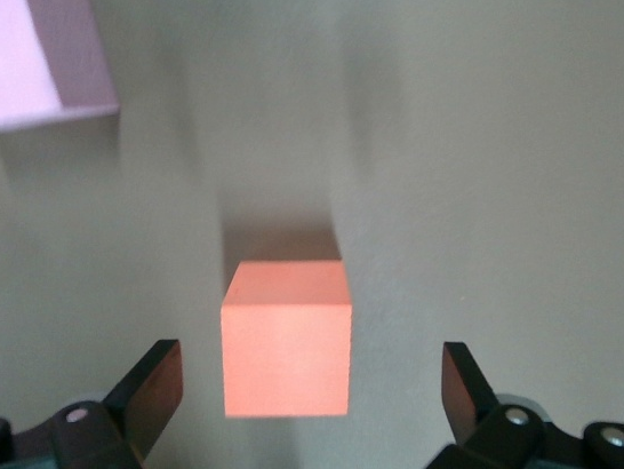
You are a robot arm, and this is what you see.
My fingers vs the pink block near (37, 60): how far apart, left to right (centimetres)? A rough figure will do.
11 left
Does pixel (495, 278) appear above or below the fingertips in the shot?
above
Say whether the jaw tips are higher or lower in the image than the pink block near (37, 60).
lower
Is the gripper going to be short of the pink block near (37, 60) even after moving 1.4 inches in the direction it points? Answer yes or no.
no
